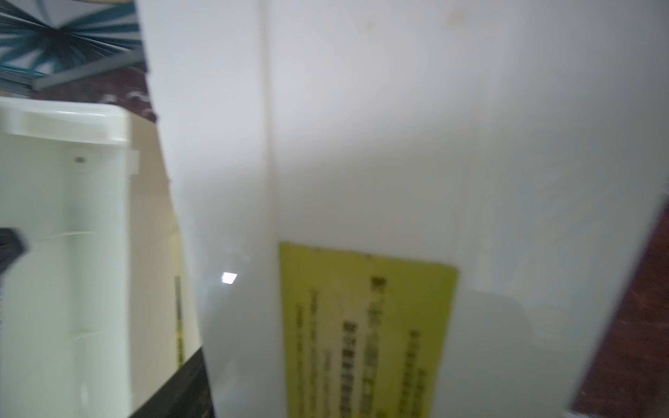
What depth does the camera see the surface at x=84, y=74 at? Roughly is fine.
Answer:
41 cm.
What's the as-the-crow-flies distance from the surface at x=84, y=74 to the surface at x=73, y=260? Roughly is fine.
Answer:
40 cm.
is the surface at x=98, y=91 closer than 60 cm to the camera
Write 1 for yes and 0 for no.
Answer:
1
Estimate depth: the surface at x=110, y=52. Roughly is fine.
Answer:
39 cm.
